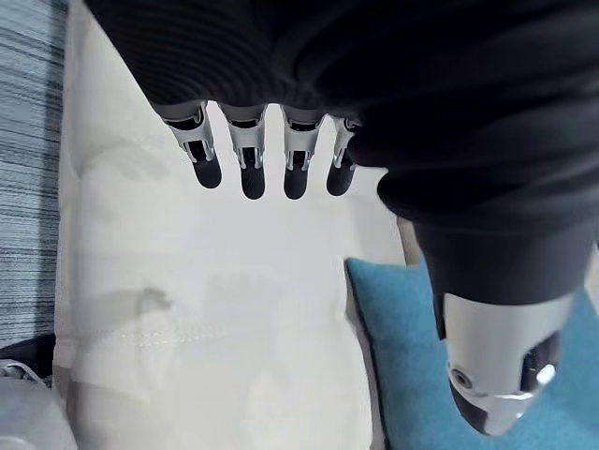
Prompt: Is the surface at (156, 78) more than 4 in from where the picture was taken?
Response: no

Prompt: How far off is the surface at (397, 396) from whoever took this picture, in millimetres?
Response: approx. 364 mm

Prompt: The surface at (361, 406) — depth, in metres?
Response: approx. 0.343 m

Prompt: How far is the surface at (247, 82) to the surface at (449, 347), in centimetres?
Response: approx. 8.4 cm

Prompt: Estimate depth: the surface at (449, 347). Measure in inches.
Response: approx. 2.8 in

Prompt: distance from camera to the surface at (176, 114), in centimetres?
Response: approx. 9.6 cm

